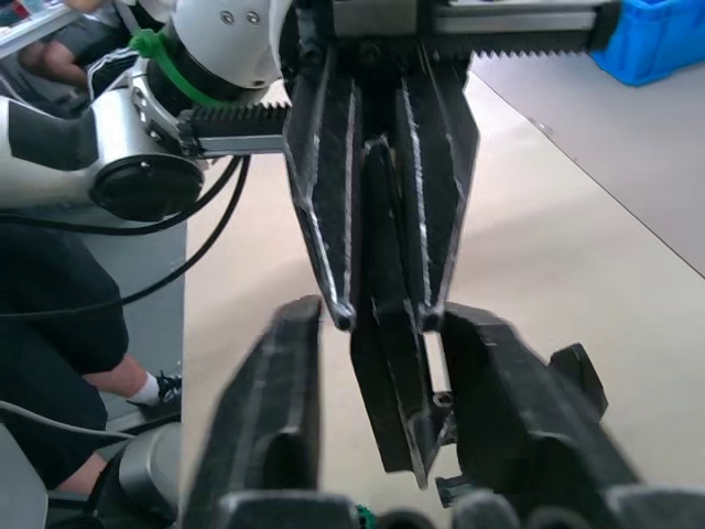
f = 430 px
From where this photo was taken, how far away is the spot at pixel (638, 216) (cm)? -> That's 33.3 centimetres.
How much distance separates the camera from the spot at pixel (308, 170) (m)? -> About 0.079 metres.
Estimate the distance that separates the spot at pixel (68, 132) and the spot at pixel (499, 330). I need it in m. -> Roughly 0.267 metres.
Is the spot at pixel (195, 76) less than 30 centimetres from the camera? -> yes
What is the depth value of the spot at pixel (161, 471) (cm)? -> 38.7 centimetres.
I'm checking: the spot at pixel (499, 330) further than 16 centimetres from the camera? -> no
